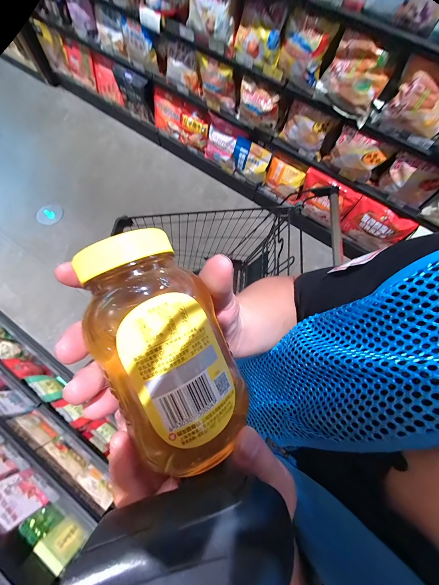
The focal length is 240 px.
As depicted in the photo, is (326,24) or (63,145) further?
(63,145)

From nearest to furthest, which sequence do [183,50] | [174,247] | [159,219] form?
[159,219]
[174,247]
[183,50]

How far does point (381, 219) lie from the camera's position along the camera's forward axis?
1232 mm

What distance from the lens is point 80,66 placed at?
168.6 cm

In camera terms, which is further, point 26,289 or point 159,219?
point 26,289

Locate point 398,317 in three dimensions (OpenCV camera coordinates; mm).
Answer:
(150, 21, 201)

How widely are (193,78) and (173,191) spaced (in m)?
0.665

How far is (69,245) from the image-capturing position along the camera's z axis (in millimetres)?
1551

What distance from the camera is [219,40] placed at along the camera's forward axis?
1102mm

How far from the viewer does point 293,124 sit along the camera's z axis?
1.217 m

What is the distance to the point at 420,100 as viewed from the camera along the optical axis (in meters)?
0.845

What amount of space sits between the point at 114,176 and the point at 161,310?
6.404 feet

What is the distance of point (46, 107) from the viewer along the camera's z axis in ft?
6.025

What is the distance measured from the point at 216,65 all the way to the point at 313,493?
163.0cm

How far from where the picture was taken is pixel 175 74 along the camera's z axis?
1.374 m

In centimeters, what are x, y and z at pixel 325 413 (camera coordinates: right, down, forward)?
(10.0, 11.4, 22.7)

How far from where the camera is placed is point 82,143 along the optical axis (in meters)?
1.757

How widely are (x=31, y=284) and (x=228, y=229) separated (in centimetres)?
130.9

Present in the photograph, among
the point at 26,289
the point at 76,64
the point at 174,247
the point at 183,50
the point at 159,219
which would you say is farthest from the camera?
the point at 76,64

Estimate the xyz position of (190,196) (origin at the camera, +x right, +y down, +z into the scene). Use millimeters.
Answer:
(-223, -731, 1823)

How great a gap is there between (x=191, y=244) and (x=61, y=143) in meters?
1.580

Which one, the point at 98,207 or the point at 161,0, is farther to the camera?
the point at 98,207

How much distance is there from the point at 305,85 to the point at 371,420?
1348mm
